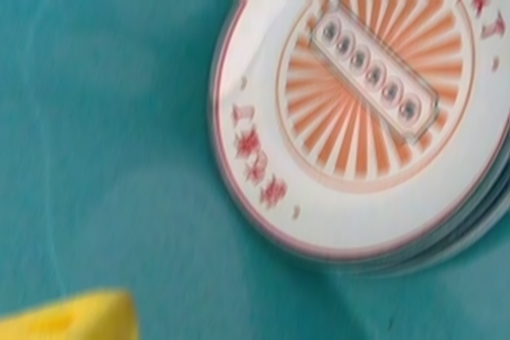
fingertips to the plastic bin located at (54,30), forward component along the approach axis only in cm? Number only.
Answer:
20.6
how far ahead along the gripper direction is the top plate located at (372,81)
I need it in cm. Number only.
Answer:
20.4
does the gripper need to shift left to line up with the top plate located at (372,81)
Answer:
No
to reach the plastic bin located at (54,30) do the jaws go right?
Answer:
No
